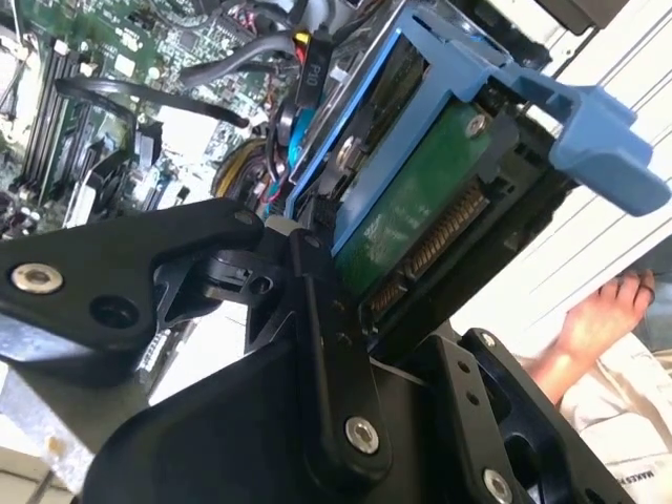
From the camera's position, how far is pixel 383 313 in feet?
0.35

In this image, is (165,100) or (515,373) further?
(165,100)

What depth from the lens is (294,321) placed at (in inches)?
3.49

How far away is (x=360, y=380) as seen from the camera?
0.243 feet

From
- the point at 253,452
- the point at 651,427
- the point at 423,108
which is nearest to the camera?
the point at 253,452

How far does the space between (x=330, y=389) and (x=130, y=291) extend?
37mm

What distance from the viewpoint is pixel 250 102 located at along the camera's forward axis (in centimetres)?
34.0

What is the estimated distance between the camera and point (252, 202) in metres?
0.39

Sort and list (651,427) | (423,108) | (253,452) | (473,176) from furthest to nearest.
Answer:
(651,427), (423,108), (473,176), (253,452)

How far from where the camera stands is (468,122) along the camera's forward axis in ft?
0.31

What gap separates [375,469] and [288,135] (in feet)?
0.75

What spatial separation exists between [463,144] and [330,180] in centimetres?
7.2

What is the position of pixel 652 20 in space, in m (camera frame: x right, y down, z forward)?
(0.240, -0.174, 0.311)

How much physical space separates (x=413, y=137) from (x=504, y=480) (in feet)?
0.27

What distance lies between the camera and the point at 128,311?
2.64 inches

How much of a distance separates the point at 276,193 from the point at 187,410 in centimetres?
23.9

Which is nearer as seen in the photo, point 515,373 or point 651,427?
point 515,373

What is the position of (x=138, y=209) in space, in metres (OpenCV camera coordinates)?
(-0.189, -0.040, 0.398)

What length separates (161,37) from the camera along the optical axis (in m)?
0.32

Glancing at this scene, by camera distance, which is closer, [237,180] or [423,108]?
[423,108]

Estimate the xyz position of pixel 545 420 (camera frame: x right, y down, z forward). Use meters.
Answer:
(0.048, 0.039, 0.094)

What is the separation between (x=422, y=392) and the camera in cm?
9.1

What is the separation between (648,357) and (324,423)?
0.73 metres
